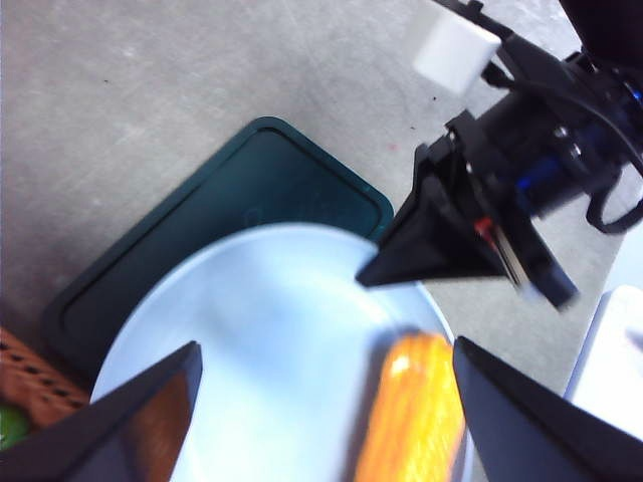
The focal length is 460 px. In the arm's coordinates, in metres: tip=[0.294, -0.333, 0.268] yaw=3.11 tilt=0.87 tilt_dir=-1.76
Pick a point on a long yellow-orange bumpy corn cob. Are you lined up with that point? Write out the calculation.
Long yellow-orange bumpy corn cob: pixel (416, 424)
Going straight down, the gripper lands at: (284, 425)
Gap right in the image ~ 0.069 m
Gap up in the image ~ -0.002 m
Image right, in the arm's axes = (cos(yaw), sin(yaw)) = (cos(3.11), sin(3.11)) = (-1.000, 0.032)
Image up, in the arm's axes = (-sin(yaw), cos(yaw)) = (-0.032, -1.000)
Move = gap right * image right + gap up * image up = 0.069 * (-1.000, 0.032) + (-0.002) * (-0.032, -1.000) = (-0.069, 0.004) m
New position = tip + move = (0.294, -0.333) + (-0.069, 0.004) = (0.225, -0.329) m
Distance to move = sqrt((-0.069)**2 + 0.004**2) = 0.069 m
Lined up (within 0.02 m)? 0.069 >= 0.02, so no
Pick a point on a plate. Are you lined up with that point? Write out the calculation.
Plate: pixel (293, 336)
Going straight down, the gripper lands at: (284, 425)
Gap right in the image ~ 0.003 m
Gap up in the image ~ 0.049 m
Image right, in the arm's axes = (cos(yaw), sin(yaw)) = (cos(3.11), sin(3.11)) = (-1.000, 0.032)
Image up, in the arm's axes = (-sin(yaw), cos(yaw)) = (-0.032, -1.000)
Move = gap right * image right + gap up * image up = 0.003 * (-1.000, 0.032) + 0.049 * (-0.032, -1.000) = (-0.005, -0.049) m
New position = tip + move = (0.294, -0.333) + (-0.005, -0.049) = (0.289, -0.382) m
Distance to move = sqrt((-0.005)**2 + (-0.049)**2) = 0.049 m
Lined up (within 0.02 m)? 0.049 >= 0.02, so no
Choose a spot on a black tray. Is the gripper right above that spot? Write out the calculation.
Black tray: pixel (268, 176)
Going straight down, the gripper lands at: (284, 425)
Gap right in the image ~ -0.017 m
Gap up in the image ~ 0.223 m
Image right, in the arm's axes = (cos(yaw), sin(yaw)) = (cos(3.11), sin(3.11)) = (-1.000, 0.032)
Image up, in the arm's axes = (-sin(yaw), cos(yaw)) = (-0.032, -1.000)
Move = gap right * image right + gap up * image up = -0.017 * (-1.000, 0.032) + 0.223 * (-0.032, -1.000) = (0.010, -0.224) m
New position = tip + move = (0.294, -0.333) + (0.010, -0.224) = (0.304, -0.557) m
Distance to move = sqrt(0.010**2 + (-0.224)**2) = 0.224 m
Lined up (within 0.02 m)? 0.224 >= 0.02, so no
